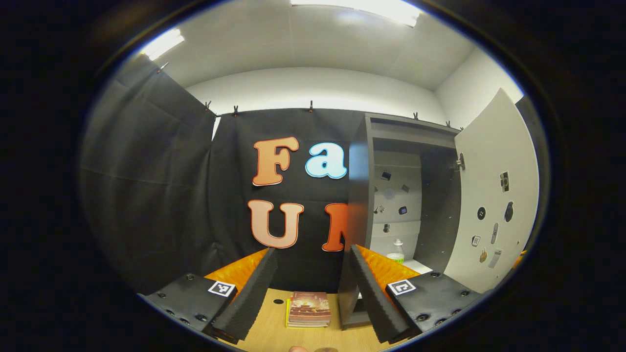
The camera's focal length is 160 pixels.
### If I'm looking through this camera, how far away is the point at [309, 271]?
The point at [309, 271] is at a depth of 29.4 inches.

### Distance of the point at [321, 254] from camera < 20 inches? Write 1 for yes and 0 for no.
0

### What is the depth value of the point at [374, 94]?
The point at [374, 94] has a depth from the camera of 58.9 inches.

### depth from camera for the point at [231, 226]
Along the camera's viewing axis, the point at [231, 226] is 34.1 inches out.

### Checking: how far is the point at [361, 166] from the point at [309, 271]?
Taking depth into account, the point at [361, 166] and the point at [309, 271] are 28.7 inches apart.

